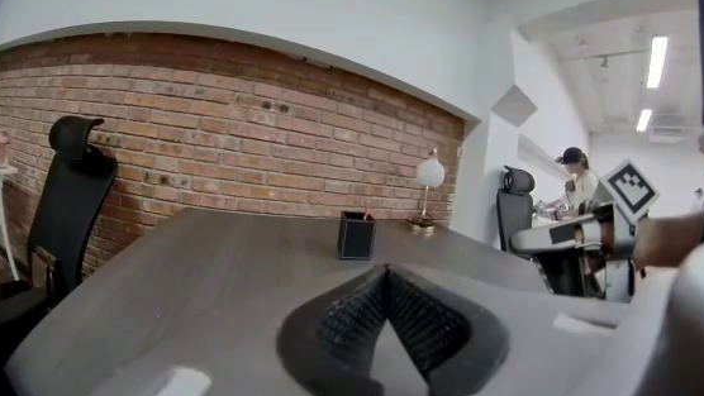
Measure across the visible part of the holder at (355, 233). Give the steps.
True size ~ 10.0 cm
Edges: (338, 234), (374, 238)
Apparent size = sqrt((374 - 338)**2 + (238 - 234)**2) = 36 px
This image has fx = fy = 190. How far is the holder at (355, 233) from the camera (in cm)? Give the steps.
Depth = focal length * true size / apparent size = 190 * 10.0 / 36 = 52.8 cm
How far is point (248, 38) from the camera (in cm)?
53.9
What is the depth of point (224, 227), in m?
0.50
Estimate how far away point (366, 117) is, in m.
0.88
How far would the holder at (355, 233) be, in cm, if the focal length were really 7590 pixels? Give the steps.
Depth = focal length * true size / apparent size = 7590 * 10.0 / 36 = 2108.3 cm
